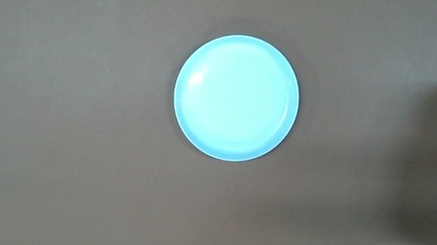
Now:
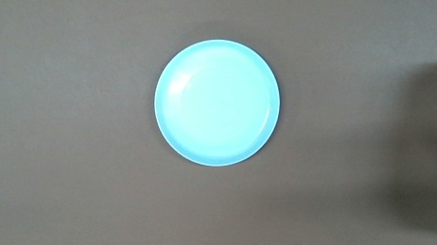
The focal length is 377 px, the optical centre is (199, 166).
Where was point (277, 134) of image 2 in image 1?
[292, 135]
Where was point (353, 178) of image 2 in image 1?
[360, 187]
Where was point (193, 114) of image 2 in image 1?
[211, 107]
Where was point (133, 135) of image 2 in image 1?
[148, 121]
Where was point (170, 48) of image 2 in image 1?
[195, 39]
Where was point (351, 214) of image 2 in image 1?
[354, 222]
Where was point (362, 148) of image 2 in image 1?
[373, 159]
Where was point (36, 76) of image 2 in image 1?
[58, 52]
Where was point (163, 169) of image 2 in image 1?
[174, 158]
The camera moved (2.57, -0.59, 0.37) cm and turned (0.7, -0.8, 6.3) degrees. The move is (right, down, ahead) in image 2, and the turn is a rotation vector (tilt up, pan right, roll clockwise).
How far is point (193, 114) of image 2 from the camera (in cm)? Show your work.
In image 1: (211, 107)
Lens distortion: small
Corrected for the turn = (211, 107) rotated by (-0.7, 0.8, -6.3) degrees = (210, 110)
Disparity in x = 210 − 193 = 17 px
Pixels from centre = 210 − 199 = 11 px
Depth = (focal length × move right − pixels from centre × move ahead) ÷ disparity = (377 × 2.57 − 11 × 0.37) ÷ 17 = (968.89 − 4.07) ÷ 17 = 964.82 ÷ 17 = 56.8 cm
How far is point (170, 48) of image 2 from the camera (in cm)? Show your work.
In image 1: (195, 39)
Lens distortion: small
Corrected for the turn = (195, 39) rotated by (-0.7, 0.8, -6.3) degrees = (187, 45)
Disparity in x = 187 − 170 = 17 px
Pixels from centre = 187 − 199 = -12 px
Depth = (focal length × move right − pixels from centre × move ahead) ÷ disparity = (377 × 2.57 − (-12) × 0.37) ÷ 17 = (968.89 − (-4.44)) ÷ 17 = 973.33 ÷ 17 = 57.3 cm
